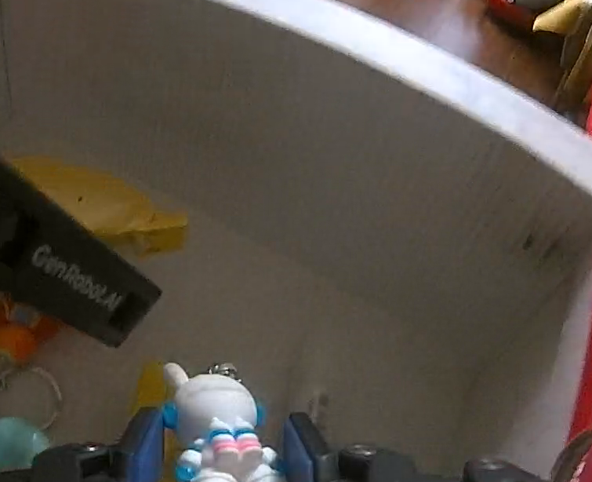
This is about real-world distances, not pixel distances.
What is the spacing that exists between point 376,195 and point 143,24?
0.117 metres

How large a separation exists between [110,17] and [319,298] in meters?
0.153

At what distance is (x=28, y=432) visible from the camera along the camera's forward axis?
6.96 inches

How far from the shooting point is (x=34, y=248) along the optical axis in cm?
10.2

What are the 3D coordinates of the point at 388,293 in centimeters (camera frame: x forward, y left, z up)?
(25.7, -4.1, -2.3)

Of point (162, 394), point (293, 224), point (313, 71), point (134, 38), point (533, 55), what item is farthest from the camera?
point (533, 55)

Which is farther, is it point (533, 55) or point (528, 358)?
point (533, 55)

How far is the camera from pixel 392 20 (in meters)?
1.994

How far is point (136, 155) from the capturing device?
27.3 cm

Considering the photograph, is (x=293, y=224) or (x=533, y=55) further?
(x=533, y=55)

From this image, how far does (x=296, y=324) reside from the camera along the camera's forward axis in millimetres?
250

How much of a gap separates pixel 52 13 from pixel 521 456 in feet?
0.833

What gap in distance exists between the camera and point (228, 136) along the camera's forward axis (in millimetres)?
242

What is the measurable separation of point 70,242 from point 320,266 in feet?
0.551

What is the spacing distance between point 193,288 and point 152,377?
0.064 m

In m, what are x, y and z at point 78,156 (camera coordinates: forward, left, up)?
(0.280, 0.109, 0.044)

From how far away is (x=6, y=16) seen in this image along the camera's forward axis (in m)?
0.242

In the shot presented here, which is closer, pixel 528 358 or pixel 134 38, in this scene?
pixel 528 358

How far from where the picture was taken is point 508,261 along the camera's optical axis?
0.712ft

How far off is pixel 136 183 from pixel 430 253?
0.144m

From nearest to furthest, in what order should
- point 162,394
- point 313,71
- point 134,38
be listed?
point 162,394 → point 313,71 → point 134,38

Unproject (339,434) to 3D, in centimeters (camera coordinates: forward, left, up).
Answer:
(22.3, -1.8, -7.6)

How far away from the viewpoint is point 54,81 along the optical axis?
26.1 cm
